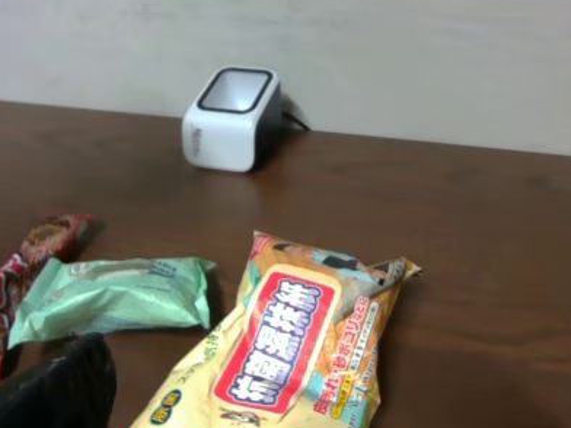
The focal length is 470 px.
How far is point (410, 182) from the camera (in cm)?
50.9
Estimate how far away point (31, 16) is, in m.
0.634
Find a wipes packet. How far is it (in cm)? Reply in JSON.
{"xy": [91, 297], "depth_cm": 30.1}
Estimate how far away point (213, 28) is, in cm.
58.6
